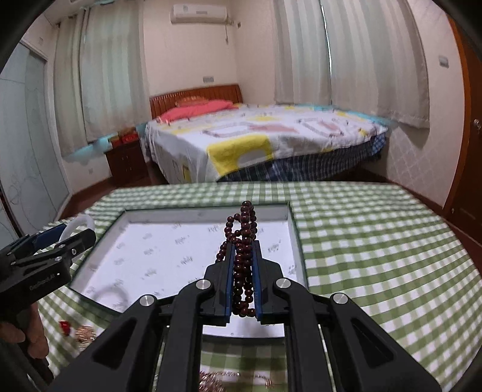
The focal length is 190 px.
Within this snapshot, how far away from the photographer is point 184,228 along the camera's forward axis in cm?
31.3

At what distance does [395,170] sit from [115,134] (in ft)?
9.804

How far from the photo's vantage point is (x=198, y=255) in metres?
0.259

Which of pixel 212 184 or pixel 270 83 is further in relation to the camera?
pixel 270 83

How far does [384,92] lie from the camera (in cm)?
90.1

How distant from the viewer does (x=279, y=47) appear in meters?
1.476

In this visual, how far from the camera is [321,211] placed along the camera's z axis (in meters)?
0.331

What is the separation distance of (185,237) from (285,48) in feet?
7.018

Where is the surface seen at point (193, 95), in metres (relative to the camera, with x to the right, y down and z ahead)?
(-0.697, -1.492, 2.191)

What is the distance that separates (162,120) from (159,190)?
1728 mm

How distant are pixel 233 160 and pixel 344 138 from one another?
2.185 ft

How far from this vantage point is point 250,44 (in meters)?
1.889

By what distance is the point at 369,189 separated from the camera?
395 millimetres

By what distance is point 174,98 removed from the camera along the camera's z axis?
2.068m

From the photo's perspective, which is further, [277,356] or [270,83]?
[270,83]

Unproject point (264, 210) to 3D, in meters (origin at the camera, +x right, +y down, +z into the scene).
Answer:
(0.034, 0.013, 0.304)

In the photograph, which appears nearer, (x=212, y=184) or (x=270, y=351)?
(x=270, y=351)
